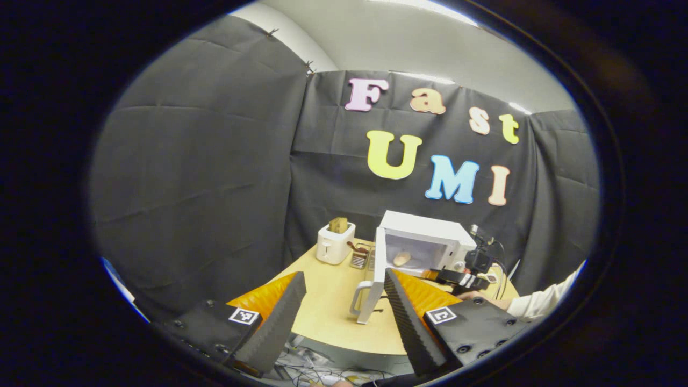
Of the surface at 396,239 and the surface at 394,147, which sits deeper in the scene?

the surface at 394,147

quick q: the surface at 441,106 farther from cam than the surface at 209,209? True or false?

true

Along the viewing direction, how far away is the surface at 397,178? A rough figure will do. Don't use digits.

one hundred five centimetres

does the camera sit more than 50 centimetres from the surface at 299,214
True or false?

true

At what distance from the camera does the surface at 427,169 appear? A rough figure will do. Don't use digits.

one hundred one centimetres

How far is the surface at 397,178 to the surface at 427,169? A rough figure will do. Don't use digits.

twenty-two centimetres

